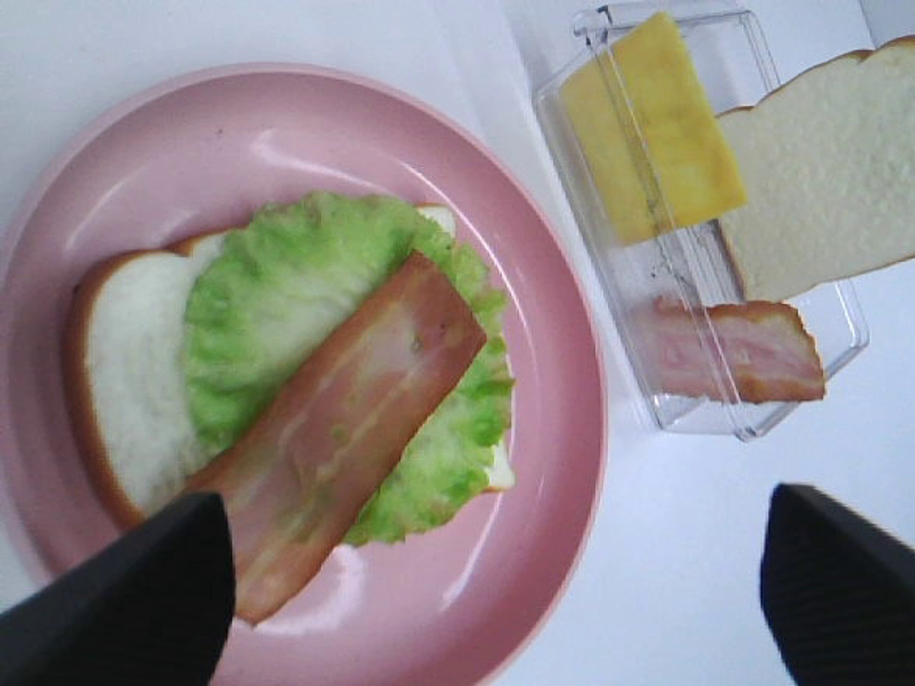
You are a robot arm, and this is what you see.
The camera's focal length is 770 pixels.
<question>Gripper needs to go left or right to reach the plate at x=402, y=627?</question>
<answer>left</answer>
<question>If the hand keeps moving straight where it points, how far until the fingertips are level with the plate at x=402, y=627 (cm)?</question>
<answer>around 10.9 cm</answer>
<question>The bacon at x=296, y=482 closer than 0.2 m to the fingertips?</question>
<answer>yes</answer>
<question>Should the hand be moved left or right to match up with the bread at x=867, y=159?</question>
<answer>right</answer>
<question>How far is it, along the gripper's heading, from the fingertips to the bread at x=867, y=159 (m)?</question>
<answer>around 0.269 m</answer>
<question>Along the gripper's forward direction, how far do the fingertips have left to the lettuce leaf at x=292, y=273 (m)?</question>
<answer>around 0.126 m</answer>
